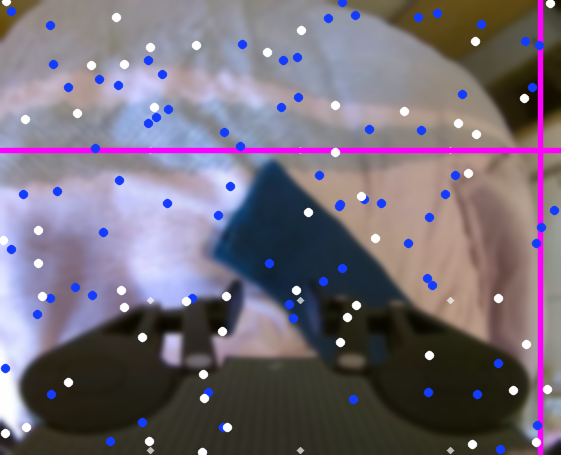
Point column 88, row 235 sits 14.2 centimeters from the camera.
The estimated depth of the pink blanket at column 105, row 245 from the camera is 14.9 centimeters.
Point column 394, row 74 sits 36.8 centimeters from the camera.
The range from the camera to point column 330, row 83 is 30.1 centimeters.
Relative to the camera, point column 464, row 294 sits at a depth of 35.1 centimeters.
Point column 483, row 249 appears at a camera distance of 36.7 centimeters.
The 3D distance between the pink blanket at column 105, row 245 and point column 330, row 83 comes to 31.0 centimeters.
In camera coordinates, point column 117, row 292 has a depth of 14.8 centimeters.
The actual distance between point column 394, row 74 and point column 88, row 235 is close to 48.1 centimeters.
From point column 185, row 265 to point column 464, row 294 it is 42.8 centimeters.
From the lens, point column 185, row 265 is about 17.5 centimeters away.
